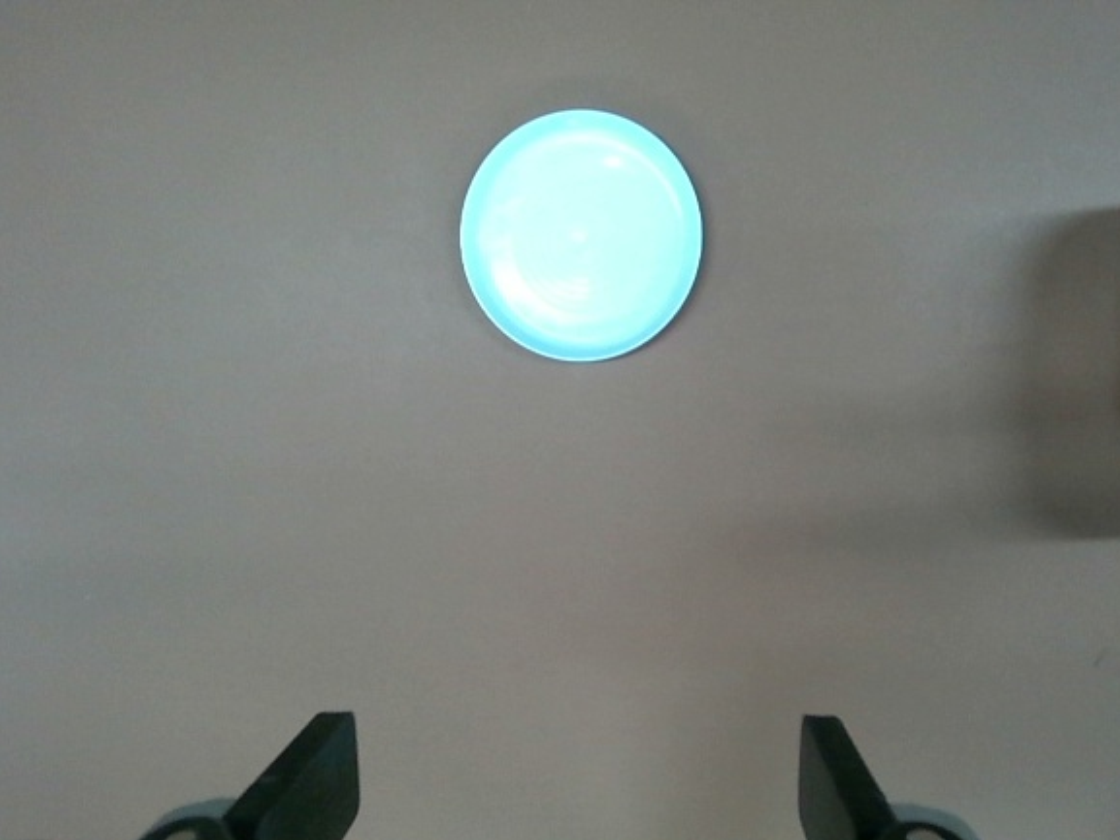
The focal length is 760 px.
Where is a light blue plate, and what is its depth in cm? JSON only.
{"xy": [583, 212], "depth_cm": 57.9}
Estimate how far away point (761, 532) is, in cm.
62.0
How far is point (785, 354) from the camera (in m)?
0.59
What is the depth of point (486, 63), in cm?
57.1
